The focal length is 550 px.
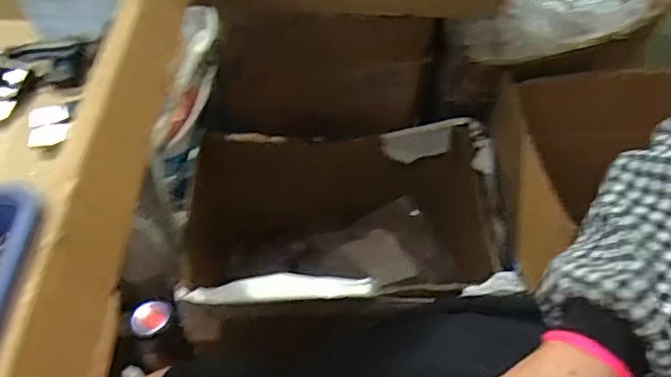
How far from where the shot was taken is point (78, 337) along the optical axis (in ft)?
0.717

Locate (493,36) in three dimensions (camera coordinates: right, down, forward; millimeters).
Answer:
(221, -213, 778)

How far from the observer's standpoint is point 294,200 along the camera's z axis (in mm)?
918

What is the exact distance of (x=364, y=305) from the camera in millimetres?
671

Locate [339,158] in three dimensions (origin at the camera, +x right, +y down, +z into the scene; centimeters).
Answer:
(0.6, -4.6, 84.7)

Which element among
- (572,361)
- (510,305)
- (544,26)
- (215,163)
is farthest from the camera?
(215,163)

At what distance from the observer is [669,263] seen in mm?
288

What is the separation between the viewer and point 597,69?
0.750 metres

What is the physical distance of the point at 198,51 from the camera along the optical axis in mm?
799

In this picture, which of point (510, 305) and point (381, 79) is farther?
point (381, 79)

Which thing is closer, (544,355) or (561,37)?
(544,355)

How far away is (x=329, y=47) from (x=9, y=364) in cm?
66.7

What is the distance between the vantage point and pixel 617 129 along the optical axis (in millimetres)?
792

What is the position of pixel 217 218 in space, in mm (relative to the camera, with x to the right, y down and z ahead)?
(-200, 50, 938)

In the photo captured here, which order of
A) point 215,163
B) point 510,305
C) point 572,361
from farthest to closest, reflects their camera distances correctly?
1. point 215,163
2. point 510,305
3. point 572,361

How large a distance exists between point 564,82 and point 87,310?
0.701m

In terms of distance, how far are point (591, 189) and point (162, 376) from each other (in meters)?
0.633

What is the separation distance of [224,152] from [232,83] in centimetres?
10.3

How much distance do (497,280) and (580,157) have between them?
25.4cm

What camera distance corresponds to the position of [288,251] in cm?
101.7

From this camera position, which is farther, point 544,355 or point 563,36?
point 563,36

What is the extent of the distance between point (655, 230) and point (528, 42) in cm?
51.2

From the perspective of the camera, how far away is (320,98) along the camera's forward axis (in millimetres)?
847
